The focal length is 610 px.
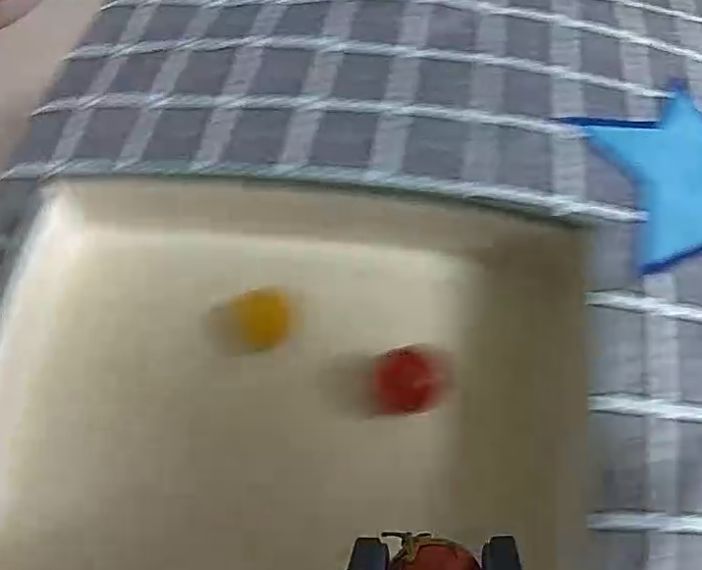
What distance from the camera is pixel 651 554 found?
17.1 centimetres

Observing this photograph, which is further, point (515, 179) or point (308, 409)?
point (515, 179)

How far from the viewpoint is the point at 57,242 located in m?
0.228

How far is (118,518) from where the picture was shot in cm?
18.5

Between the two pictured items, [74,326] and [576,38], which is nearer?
[74,326]

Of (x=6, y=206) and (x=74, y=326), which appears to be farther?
(x=6, y=206)

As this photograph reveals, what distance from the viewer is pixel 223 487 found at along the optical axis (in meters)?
0.189

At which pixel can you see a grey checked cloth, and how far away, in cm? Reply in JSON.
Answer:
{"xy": [430, 23], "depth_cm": 29.7}

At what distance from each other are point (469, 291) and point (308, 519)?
9.9 centimetres

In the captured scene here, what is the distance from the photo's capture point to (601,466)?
0.614 ft

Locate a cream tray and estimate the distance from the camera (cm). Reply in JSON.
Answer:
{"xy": [116, 514], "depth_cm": 18.5}

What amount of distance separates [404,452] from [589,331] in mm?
72

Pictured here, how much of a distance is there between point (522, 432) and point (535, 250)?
0.214 feet

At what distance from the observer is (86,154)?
0.873 feet

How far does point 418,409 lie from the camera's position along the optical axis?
0.611ft

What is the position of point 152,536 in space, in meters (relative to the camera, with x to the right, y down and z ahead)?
(-0.068, 0.080, 0.182)

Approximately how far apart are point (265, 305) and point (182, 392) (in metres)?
0.043

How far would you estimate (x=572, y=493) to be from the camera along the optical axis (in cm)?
16.2

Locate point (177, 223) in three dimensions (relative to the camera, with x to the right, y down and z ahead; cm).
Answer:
(-6.9, -2.6, 23.6)
